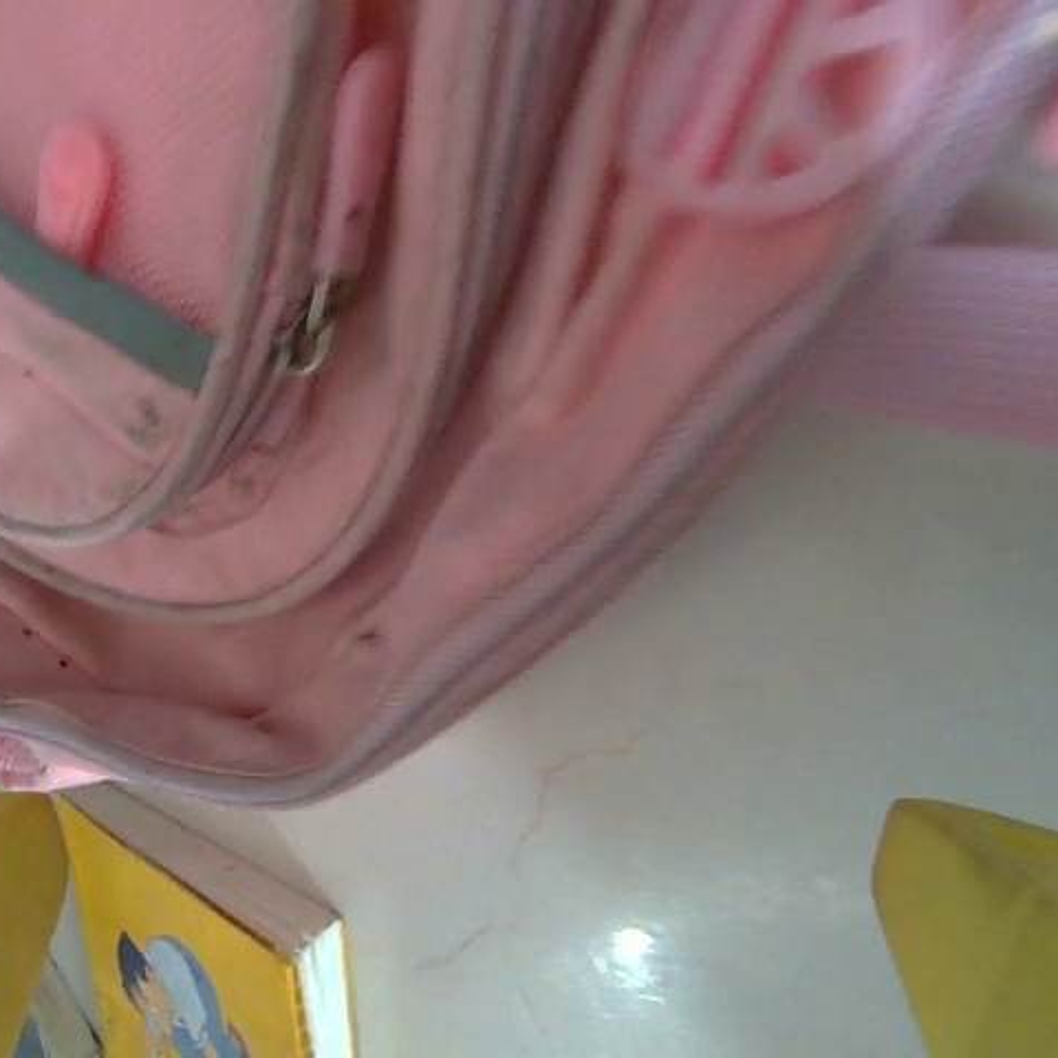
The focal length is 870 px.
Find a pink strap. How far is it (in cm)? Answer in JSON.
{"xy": [1032, 347], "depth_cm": 11.2}
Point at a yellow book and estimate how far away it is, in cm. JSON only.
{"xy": [214, 964], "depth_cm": 26.1}
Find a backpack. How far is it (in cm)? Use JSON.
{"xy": [245, 364], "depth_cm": 13.1}
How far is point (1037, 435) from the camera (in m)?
0.114
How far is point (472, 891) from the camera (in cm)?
20.5
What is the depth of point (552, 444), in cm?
11.6
